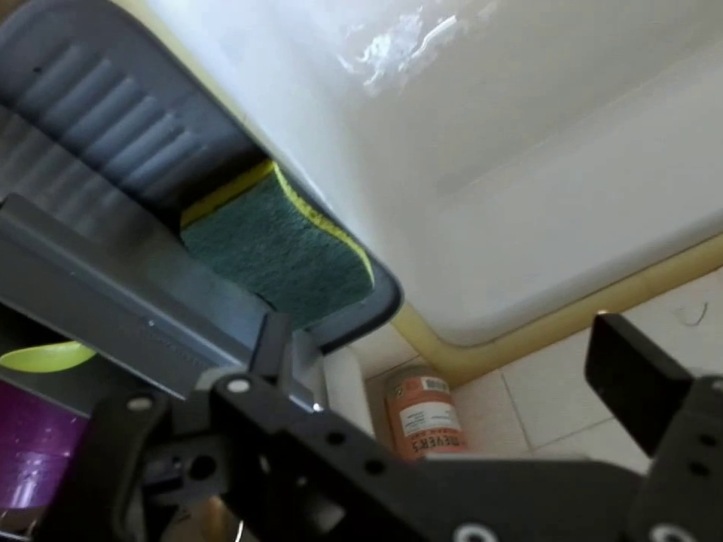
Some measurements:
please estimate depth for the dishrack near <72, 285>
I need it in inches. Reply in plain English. The distance between the lens and the dishrack near <72, 285> is 9.6 in.
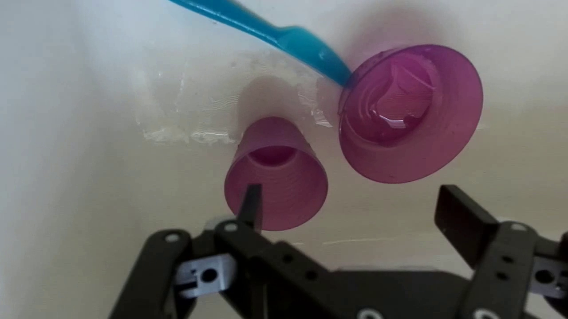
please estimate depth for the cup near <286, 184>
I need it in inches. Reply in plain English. The distance between the lens and the cup near <286, 184> is 11.7 in.
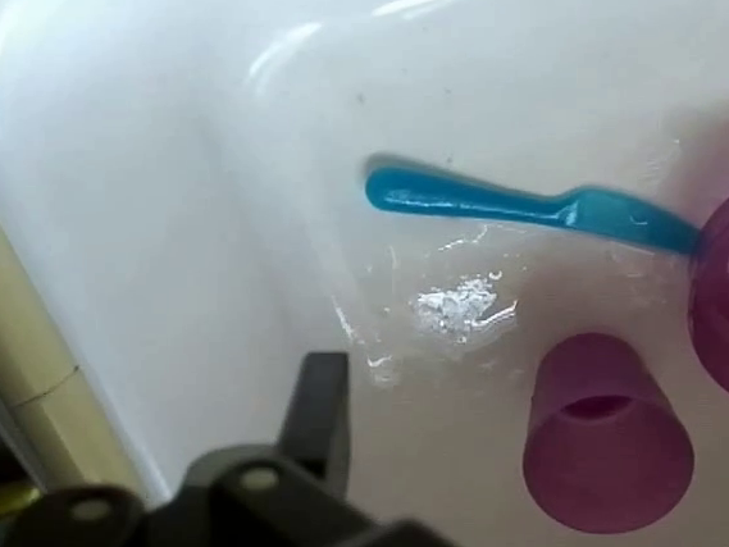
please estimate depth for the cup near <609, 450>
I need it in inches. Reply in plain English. The distance between the lens and the cup near <609, 450> is 17.7 in.
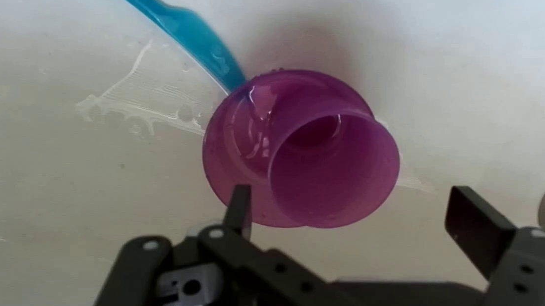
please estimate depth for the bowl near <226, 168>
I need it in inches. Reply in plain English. The distance between the lens and the bowl near <226, 168> is 10.9 in.
